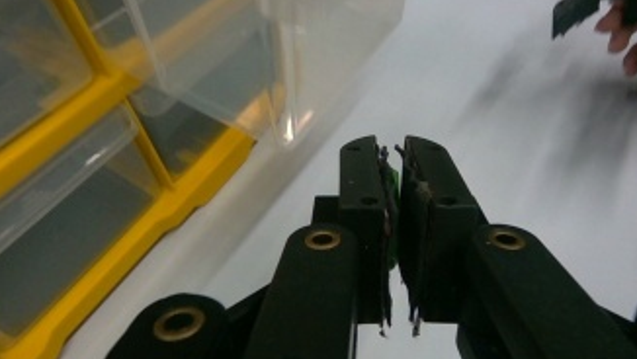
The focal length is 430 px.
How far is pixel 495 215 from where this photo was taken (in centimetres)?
28.8

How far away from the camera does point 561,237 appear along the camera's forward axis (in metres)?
0.277

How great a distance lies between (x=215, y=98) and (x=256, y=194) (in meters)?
0.138

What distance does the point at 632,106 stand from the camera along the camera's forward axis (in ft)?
1.121

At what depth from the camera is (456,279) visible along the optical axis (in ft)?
0.263

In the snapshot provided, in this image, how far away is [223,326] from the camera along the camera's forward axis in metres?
0.058

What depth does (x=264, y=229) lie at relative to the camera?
0.953 ft

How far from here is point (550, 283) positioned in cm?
6.0

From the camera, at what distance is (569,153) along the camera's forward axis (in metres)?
0.316

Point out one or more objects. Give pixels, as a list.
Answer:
- clear drawer [327, 34]

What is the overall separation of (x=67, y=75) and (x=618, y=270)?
0.328 m

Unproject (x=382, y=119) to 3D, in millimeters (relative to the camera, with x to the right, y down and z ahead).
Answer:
(53, -49, 345)

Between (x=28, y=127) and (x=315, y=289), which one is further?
(x=28, y=127)

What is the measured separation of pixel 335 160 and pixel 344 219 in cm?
24.2

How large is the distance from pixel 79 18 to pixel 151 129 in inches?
3.03

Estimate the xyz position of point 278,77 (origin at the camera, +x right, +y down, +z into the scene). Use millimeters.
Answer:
(-13, -35, 145)

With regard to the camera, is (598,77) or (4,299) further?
(598,77)

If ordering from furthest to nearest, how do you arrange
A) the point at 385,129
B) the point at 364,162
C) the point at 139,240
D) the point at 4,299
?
the point at 385,129
the point at 139,240
the point at 4,299
the point at 364,162
